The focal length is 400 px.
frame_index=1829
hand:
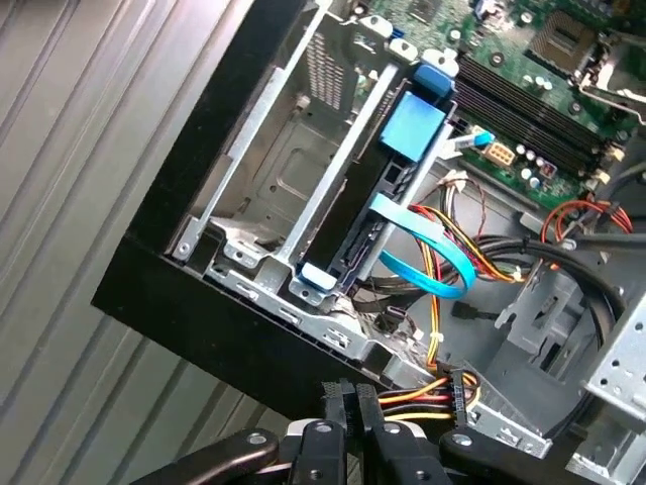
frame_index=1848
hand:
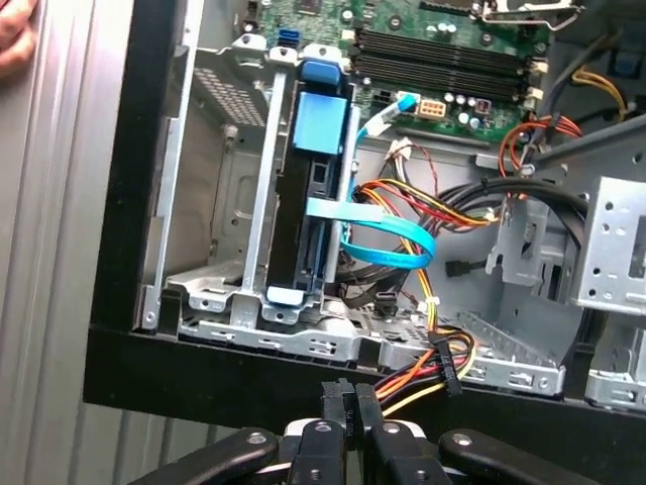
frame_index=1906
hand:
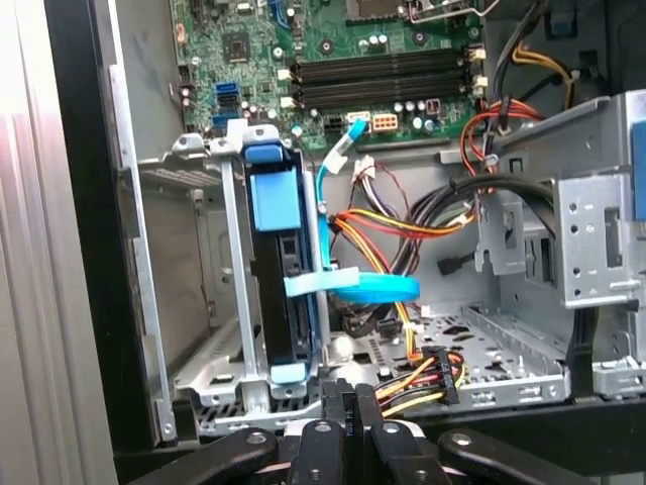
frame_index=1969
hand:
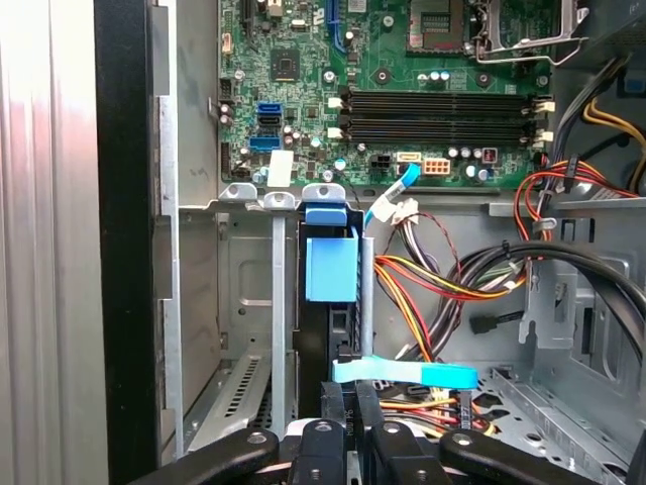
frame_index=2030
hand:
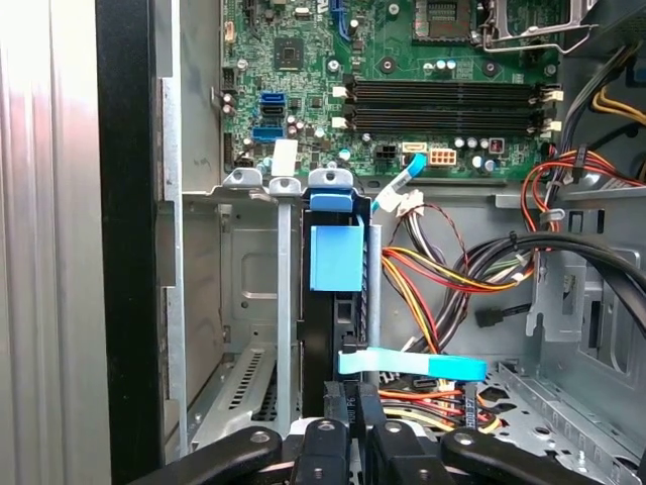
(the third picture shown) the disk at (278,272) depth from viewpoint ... 19.4cm.
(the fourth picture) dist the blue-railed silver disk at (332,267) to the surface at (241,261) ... 17.1cm.
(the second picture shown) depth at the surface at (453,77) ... 31.7cm.
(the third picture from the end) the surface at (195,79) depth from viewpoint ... 32.0cm.
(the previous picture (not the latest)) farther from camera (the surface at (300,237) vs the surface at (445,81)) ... The surface at (445,81).
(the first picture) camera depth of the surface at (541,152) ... 31.8cm.
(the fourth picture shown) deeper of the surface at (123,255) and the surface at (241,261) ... The surface at (241,261).
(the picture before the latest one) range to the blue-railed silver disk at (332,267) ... 16.3cm.
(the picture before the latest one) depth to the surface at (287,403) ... 17.3cm.
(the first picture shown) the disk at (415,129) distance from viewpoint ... 18.5cm.
